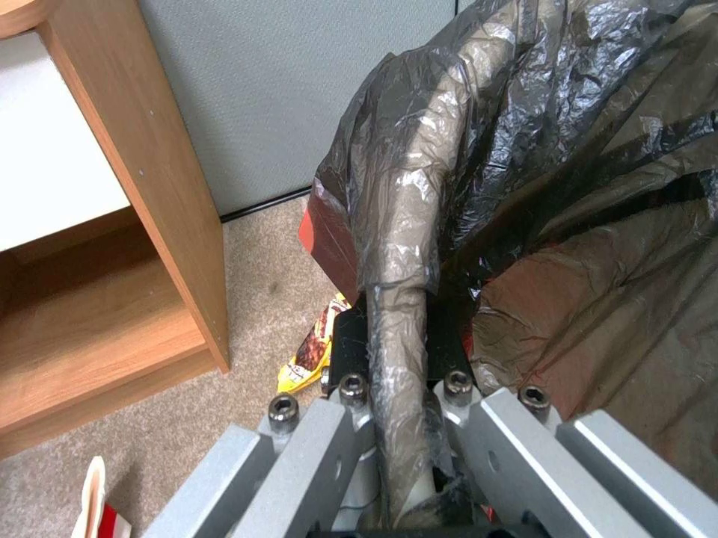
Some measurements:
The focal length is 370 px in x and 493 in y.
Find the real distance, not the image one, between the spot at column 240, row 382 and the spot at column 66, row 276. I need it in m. Just about 0.388 m.
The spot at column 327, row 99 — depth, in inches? The camera is 28.7 in from the spot at column 327, row 99.
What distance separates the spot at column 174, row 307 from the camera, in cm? Its depth is about 59.8 cm.
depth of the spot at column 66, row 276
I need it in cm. The camera is 67.2 cm from the spot at column 66, row 276.
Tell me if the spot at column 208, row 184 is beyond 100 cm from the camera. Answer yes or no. no
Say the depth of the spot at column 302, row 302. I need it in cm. It's 66.0 cm away.
